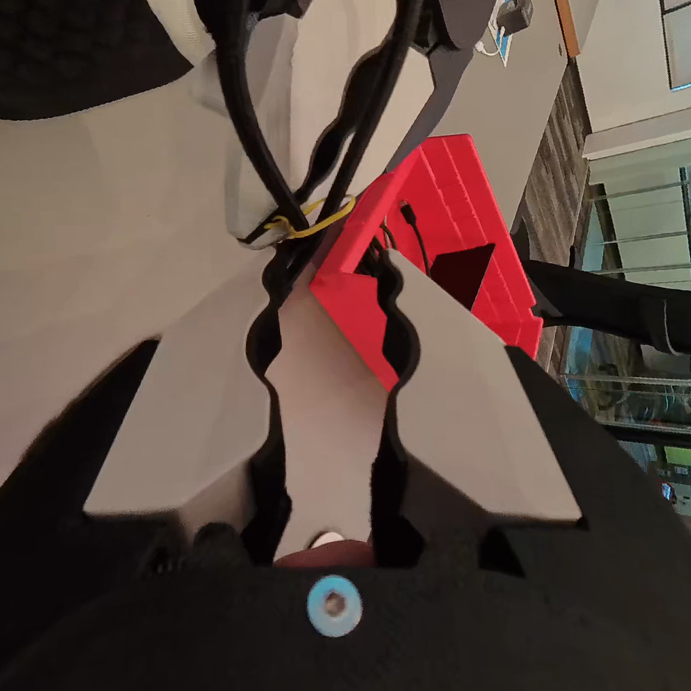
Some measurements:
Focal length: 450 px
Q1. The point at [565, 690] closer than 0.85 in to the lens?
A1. no

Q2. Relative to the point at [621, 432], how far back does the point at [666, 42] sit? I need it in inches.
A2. 89.7 in

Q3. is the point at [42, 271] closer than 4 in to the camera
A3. no

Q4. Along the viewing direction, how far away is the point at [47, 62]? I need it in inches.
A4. 8.6 in

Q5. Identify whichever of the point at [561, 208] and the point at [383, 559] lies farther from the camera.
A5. the point at [561, 208]

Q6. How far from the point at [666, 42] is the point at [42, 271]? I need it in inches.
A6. 220.0 in

